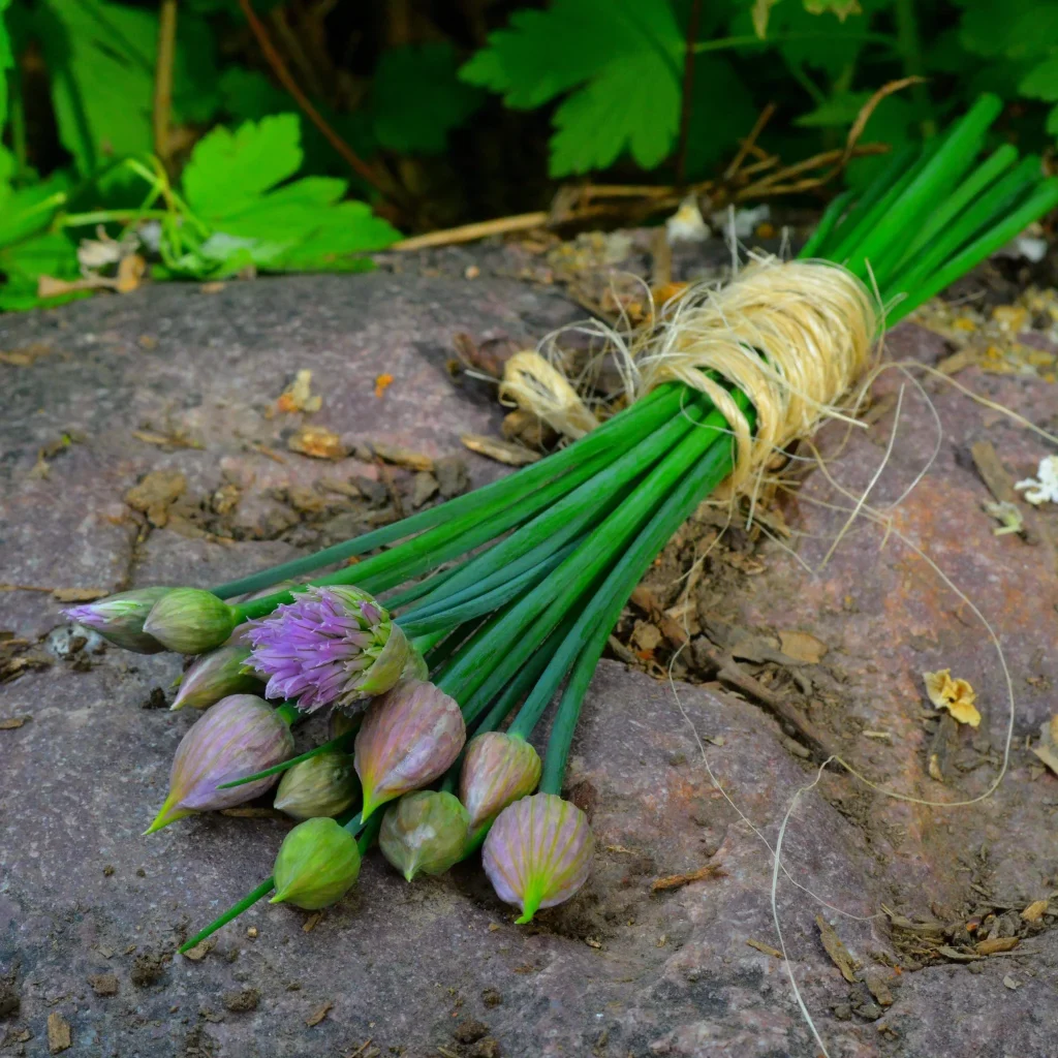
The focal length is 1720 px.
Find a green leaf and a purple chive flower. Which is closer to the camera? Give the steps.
Green leaf: pixel (271, 208), depth: about 37.5 cm
Purple chive flower: pixel (328, 648), depth: about 23.9 cm
Depths: 23.9 < 37.5
Closer: purple chive flower
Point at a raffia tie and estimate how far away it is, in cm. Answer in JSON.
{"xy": [739, 348], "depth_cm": 31.1}
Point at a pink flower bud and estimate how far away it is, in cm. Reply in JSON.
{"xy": [224, 757], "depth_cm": 24.5}
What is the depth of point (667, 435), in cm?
30.0
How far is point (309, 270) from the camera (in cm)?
37.5
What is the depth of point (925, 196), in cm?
33.3
